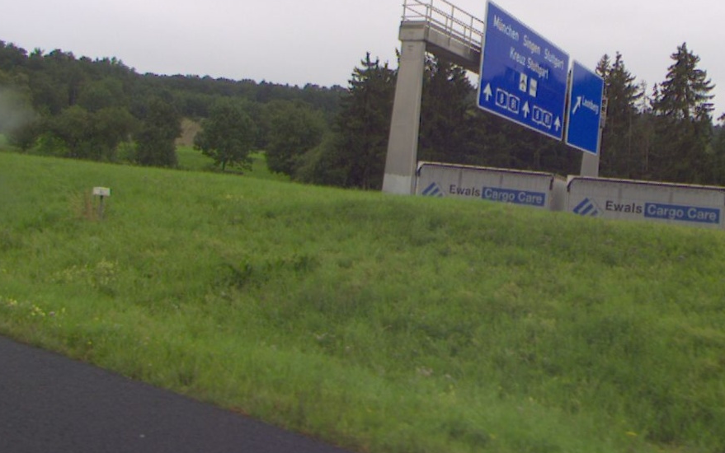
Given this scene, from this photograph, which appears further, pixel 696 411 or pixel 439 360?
pixel 439 360

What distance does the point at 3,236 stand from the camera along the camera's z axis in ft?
50.0

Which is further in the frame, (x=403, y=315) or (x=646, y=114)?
(x=646, y=114)

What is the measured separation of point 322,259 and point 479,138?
206 ft

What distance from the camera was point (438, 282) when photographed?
1148 centimetres

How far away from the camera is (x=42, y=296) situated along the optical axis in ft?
33.9

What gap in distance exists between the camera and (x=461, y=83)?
76.2 meters

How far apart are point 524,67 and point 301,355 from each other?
27.7 m

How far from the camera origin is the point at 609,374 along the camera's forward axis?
8324 millimetres

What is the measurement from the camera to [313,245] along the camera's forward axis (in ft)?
45.6

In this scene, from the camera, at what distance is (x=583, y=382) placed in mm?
8253

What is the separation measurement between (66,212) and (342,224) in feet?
19.0

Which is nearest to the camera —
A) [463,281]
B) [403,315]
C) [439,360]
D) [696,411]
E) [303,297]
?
[696,411]

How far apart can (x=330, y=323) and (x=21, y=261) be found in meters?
6.61

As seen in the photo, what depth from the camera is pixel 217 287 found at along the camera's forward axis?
11921 millimetres

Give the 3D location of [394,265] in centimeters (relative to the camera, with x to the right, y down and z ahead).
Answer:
(53, 59, 1276)

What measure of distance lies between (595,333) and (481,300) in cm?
180

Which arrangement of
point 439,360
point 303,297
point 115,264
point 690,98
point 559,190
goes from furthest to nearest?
point 690,98, point 559,190, point 115,264, point 303,297, point 439,360

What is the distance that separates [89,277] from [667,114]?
237ft

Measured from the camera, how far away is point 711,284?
11287mm

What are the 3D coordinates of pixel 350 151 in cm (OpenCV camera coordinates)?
(-85, -664, 7612)

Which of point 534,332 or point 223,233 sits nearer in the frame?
point 534,332

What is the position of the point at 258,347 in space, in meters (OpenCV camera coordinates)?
(-1.02, 1.18, 8.49)
